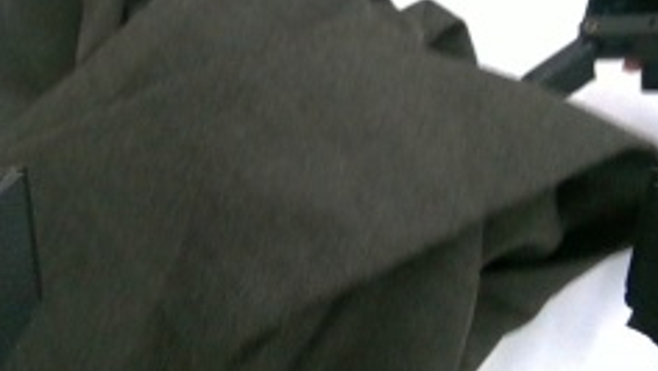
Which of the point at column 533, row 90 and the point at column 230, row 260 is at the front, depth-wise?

the point at column 230, row 260

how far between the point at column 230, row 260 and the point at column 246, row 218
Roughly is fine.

approx. 9 millimetres

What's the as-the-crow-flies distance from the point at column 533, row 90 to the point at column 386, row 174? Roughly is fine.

approx. 48 millimetres

